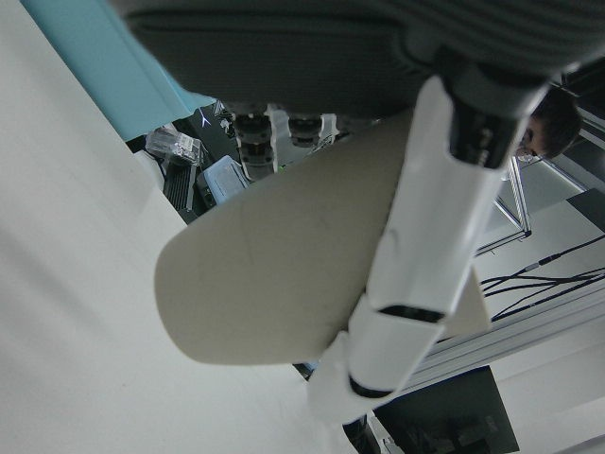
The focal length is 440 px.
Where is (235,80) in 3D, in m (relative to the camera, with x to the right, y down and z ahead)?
(-0.016, -0.035, 0.105)

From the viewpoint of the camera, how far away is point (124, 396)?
0.346 m

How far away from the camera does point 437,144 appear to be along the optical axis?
89mm

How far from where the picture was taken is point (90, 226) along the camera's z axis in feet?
1.310

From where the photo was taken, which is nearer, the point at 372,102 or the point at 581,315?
the point at 372,102

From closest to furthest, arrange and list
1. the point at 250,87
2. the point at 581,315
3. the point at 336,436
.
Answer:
the point at 250,87 < the point at 581,315 < the point at 336,436

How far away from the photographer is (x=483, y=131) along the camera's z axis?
84 mm

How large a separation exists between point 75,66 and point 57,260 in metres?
0.265

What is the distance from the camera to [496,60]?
77 mm

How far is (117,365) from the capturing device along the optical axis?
354 mm

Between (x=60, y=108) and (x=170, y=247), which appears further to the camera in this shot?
(x=60, y=108)

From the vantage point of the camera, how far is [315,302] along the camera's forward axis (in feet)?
0.423

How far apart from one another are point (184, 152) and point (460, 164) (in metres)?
0.756

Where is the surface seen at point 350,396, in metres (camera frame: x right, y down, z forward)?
(0.013, 0.050, 0.127)

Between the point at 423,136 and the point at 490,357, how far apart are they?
0.706m

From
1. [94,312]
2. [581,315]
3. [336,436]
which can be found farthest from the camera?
[336,436]

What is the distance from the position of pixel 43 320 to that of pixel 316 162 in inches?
10.54

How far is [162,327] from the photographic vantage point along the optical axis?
1.430 ft

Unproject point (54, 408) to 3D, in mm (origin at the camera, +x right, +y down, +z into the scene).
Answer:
(-162, 119, 282)

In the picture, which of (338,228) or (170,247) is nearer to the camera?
(338,228)

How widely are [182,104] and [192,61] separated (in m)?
0.451

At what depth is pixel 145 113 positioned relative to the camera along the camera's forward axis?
52.5 centimetres

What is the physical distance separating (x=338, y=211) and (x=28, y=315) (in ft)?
0.882
